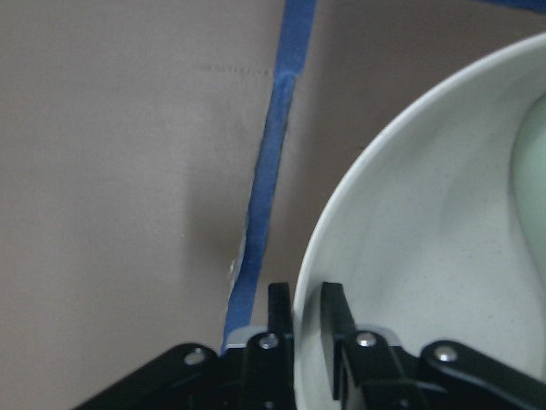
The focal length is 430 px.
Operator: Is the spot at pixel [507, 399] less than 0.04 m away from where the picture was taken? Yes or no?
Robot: no
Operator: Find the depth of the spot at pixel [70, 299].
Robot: The depth is 0.178 m.
